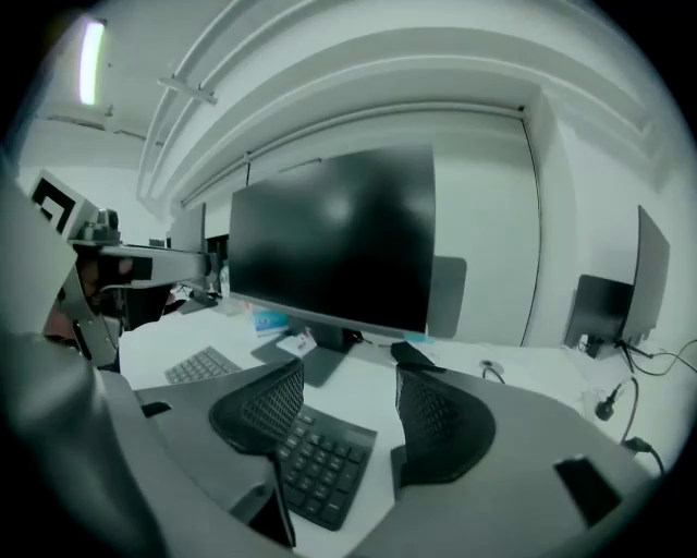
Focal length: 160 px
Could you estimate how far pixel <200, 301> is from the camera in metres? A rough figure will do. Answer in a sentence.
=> Pixel <200, 301> has a depth from the camera of 0.64 metres.
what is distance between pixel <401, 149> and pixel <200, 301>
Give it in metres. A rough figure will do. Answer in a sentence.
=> From pixel <401, 149> to pixel <200, 301> it is 0.97 metres.
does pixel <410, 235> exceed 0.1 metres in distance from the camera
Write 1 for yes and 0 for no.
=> 1
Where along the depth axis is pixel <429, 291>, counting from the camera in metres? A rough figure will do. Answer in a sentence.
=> The distance from the camera to pixel <429, 291> comes out to 0.23 metres.
